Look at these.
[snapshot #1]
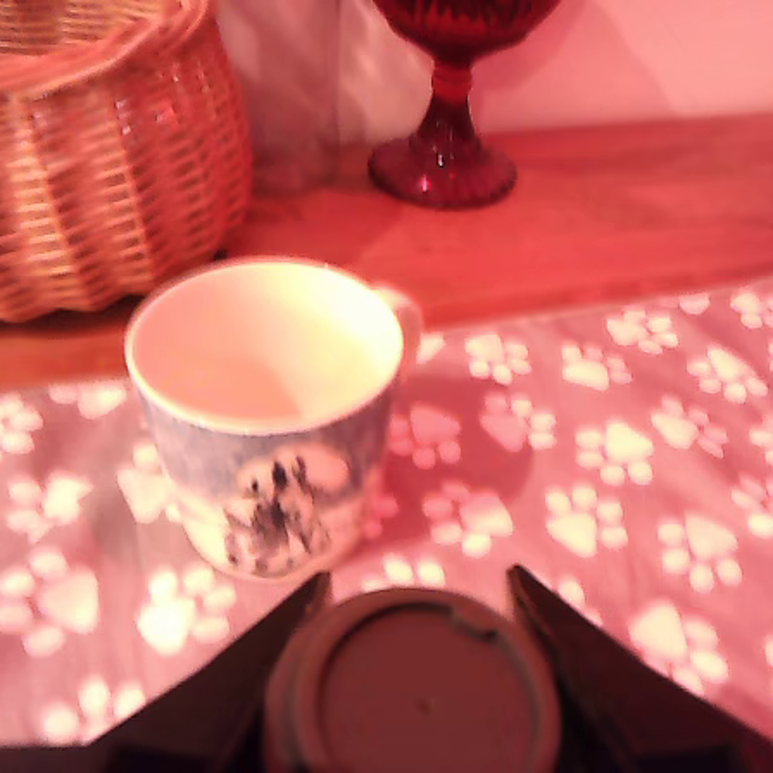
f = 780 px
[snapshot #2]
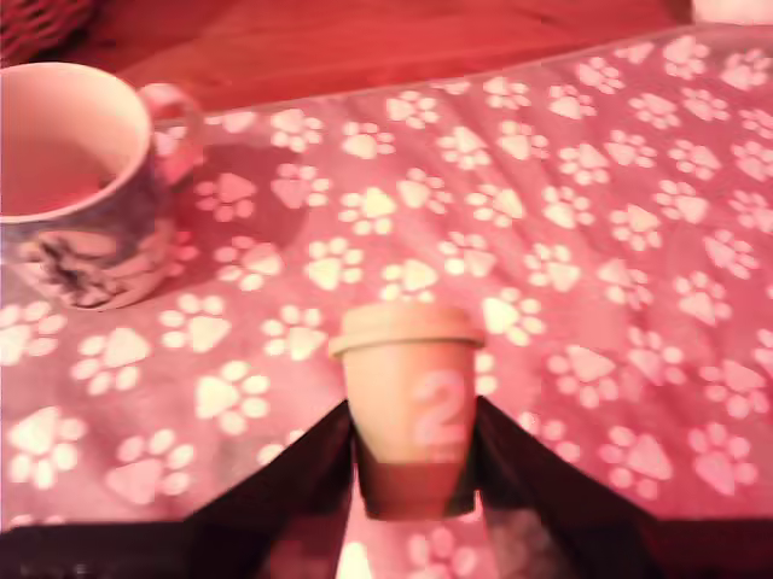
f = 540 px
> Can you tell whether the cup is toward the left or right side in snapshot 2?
Left
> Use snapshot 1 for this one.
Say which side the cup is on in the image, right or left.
Left
